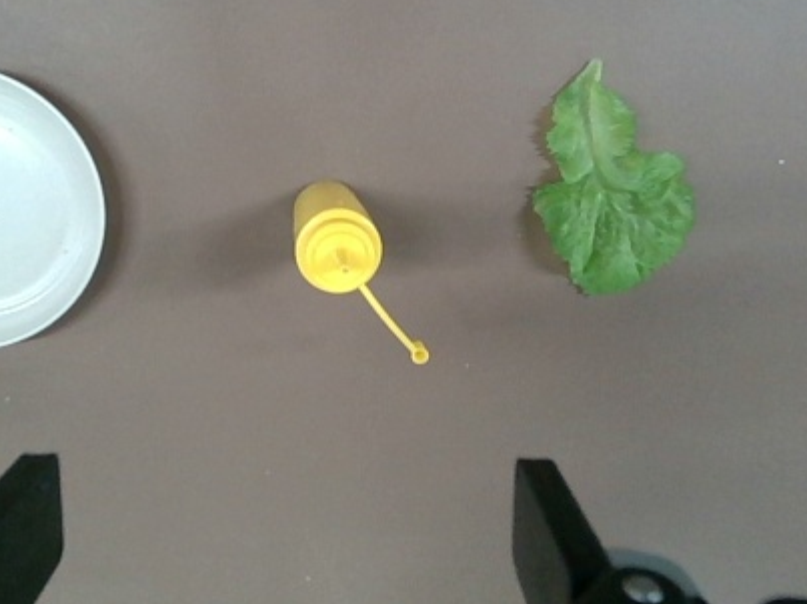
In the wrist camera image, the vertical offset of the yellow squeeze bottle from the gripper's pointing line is 0.6 cm up.
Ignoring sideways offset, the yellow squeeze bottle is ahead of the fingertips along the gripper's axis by 25.4 cm.
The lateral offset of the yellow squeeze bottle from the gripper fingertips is 0.9 cm to the right.
